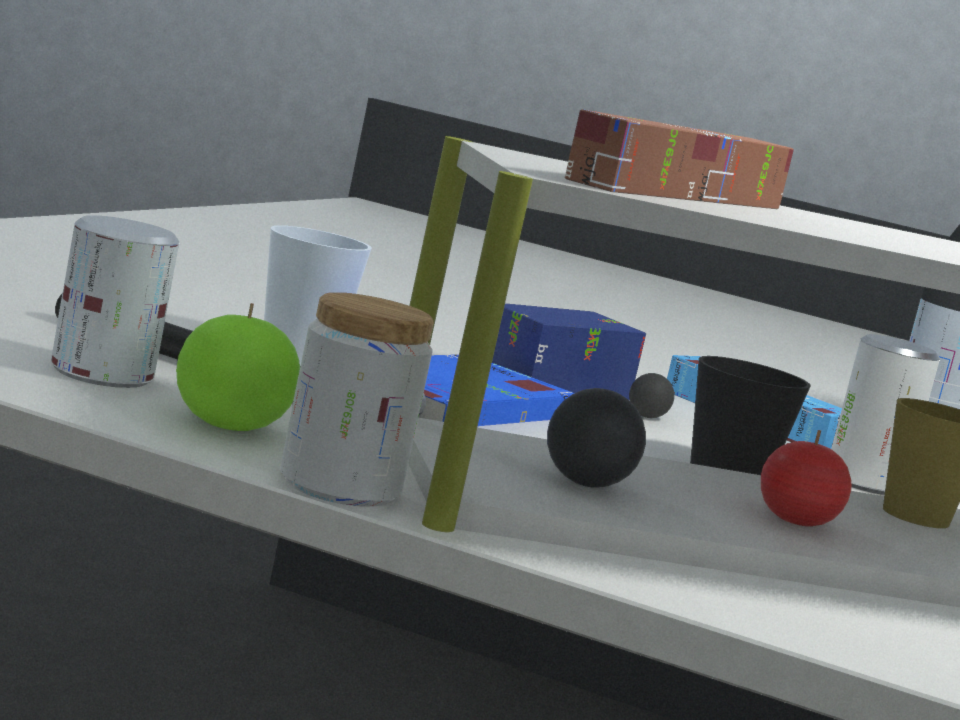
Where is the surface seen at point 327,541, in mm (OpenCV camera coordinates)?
(-93, 111, 1056)

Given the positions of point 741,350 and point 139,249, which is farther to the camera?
point 741,350

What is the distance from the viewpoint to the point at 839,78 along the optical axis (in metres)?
3.609

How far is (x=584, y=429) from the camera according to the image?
1.130 metres

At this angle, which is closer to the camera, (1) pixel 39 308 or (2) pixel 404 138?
(1) pixel 39 308

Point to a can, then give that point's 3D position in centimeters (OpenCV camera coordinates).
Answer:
(114, 301), at (-25.4, -4.1, 120.1)

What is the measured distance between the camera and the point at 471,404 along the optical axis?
1035mm

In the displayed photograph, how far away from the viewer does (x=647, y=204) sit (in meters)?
1.037

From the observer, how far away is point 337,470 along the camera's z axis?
1051 mm

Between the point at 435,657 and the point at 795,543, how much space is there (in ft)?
5.176

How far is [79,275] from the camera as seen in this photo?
1.204 metres

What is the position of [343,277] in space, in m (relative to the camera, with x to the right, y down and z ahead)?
(-0.110, -0.066, 1.385)

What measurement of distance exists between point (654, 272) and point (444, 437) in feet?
5.047

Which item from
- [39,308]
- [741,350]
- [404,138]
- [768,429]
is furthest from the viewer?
[404,138]

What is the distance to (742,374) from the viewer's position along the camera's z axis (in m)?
1.399

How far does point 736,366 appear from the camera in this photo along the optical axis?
1.398 metres

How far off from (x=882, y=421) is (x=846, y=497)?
25.1cm

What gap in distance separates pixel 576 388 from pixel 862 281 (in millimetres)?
1036
